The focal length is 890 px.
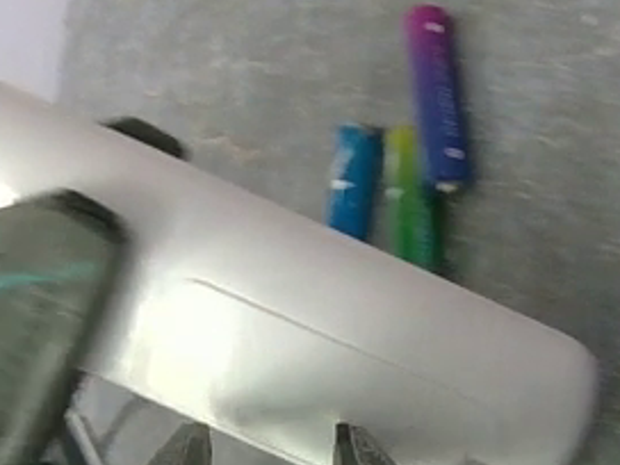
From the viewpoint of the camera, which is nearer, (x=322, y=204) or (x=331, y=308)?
(x=331, y=308)

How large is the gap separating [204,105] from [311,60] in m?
0.090

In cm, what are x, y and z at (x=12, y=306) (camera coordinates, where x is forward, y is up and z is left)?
(14.0, -1.2, 4.7)

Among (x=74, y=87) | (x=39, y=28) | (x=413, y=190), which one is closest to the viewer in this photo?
(x=413, y=190)

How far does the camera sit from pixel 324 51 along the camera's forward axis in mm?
264

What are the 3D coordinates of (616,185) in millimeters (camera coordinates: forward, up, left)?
(160, 8, -54)

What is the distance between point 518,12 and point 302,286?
83 mm

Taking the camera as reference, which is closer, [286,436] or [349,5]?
[286,436]

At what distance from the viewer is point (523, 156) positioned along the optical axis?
0.601 feet

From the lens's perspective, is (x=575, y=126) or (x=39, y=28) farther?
(x=39, y=28)

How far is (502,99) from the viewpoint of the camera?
0.191m

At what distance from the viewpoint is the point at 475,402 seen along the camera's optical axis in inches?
5.63

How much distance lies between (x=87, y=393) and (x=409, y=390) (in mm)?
363

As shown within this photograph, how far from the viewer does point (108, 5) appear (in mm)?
498

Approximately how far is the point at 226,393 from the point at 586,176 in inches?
3.03

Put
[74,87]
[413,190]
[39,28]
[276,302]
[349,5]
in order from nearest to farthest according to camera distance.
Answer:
[276,302] → [413,190] → [349,5] → [74,87] → [39,28]

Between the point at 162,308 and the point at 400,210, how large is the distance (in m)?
0.077

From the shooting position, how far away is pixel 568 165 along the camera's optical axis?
0.563 feet

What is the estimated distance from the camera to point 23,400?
0.148 metres

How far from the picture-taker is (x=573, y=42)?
174 millimetres

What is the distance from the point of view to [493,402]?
0.143 meters

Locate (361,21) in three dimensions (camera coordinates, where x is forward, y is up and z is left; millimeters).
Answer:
(247, 56, -14)
